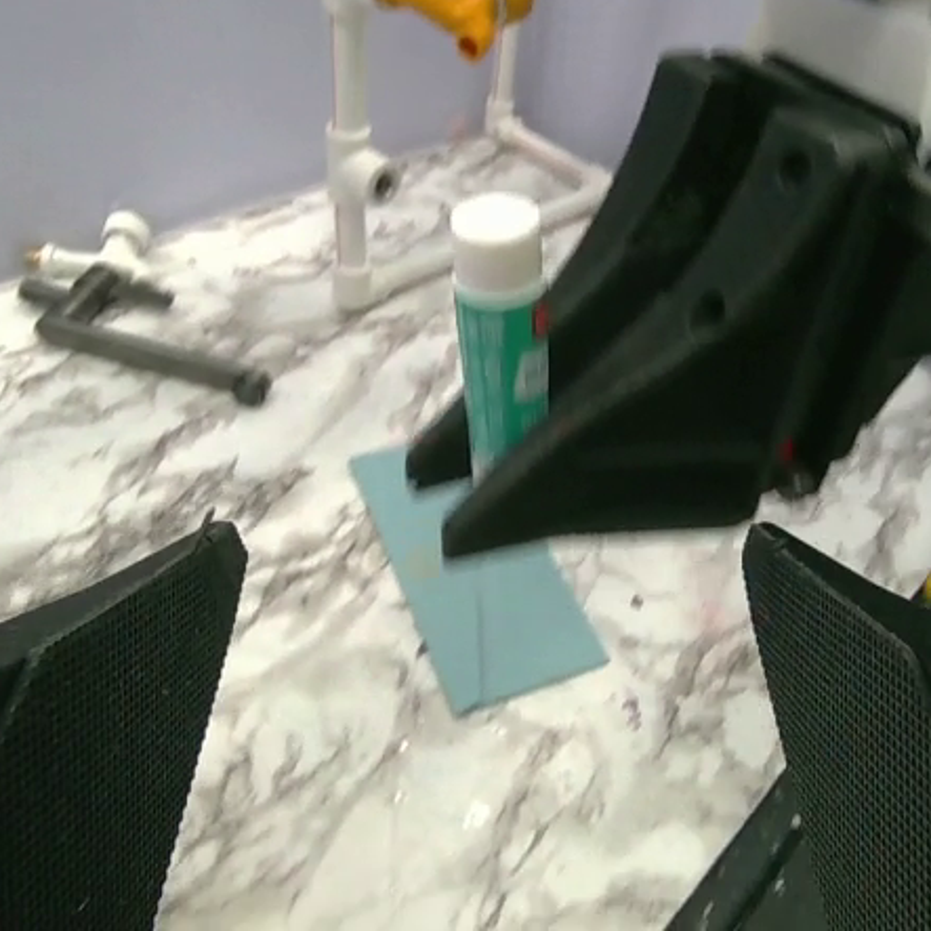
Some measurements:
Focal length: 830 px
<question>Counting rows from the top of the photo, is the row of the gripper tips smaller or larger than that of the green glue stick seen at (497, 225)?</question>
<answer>Larger.</answer>
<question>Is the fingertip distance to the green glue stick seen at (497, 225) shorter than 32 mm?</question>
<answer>Nope.</answer>
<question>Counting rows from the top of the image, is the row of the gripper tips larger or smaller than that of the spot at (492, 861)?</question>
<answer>Smaller.</answer>
